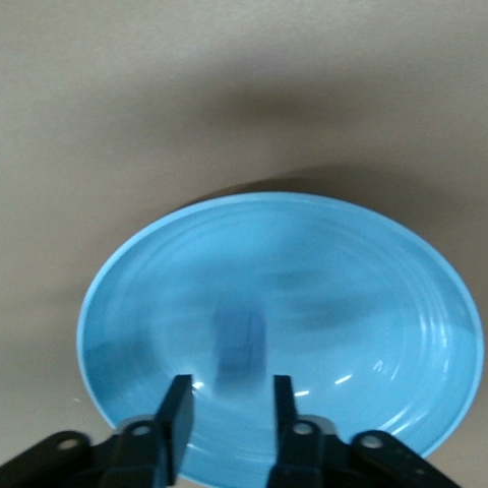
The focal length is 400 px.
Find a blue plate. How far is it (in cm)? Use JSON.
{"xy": [240, 290], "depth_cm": 19.2}
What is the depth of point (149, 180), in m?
0.179
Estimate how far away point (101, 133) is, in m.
0.170
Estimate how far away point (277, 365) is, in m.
0.213
